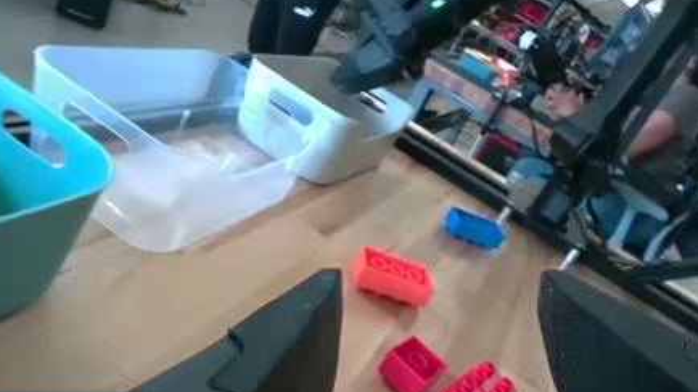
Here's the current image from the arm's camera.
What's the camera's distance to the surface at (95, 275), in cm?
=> roughly 31.5 centimeters
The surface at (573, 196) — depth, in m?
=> roughly 0.683 meters
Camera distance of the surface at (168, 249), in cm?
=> roughly 35.7 centimeters
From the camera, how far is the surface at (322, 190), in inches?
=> roughly 21.2 inches
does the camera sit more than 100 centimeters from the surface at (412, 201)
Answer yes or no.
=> no
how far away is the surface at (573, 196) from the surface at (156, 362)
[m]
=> roughly 0.579 meters
